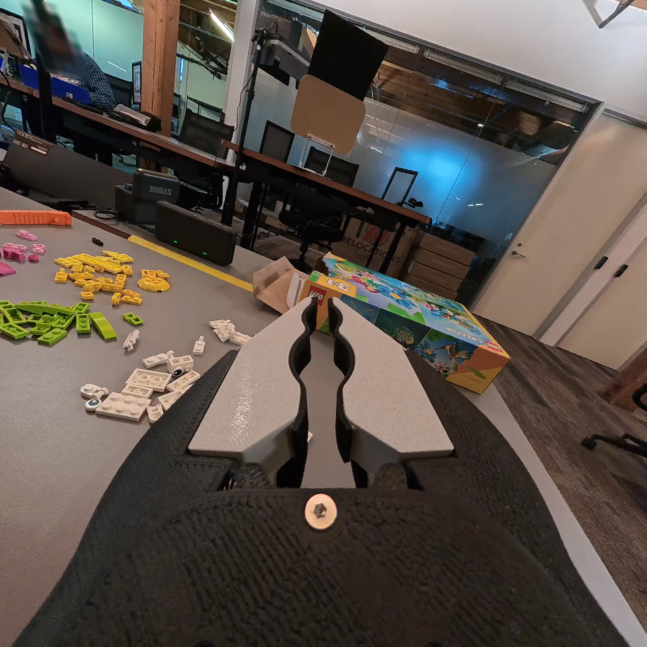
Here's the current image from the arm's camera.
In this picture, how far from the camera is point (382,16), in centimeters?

It's 279.2 cm away.

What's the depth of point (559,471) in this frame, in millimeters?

1377 mm, roughly.

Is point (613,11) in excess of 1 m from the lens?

Yes

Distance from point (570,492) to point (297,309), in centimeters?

Looks like 181.7 cm.

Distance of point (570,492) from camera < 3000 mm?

Yes

